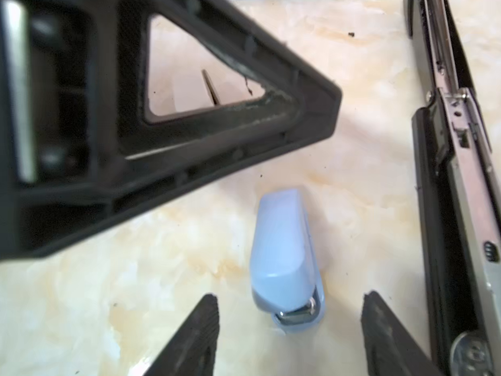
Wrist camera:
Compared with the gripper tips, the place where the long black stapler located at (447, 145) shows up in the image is higher.
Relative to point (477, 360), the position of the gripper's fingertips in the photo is higher.
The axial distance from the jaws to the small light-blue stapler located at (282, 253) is 0.017 meters.
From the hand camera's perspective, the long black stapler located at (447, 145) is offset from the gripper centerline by 0.028 meters up.
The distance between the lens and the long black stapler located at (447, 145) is 0.139 meters.
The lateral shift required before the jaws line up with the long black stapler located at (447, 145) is 0.084 meters to the right.
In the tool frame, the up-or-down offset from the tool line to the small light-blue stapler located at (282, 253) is 0.006 meters up.
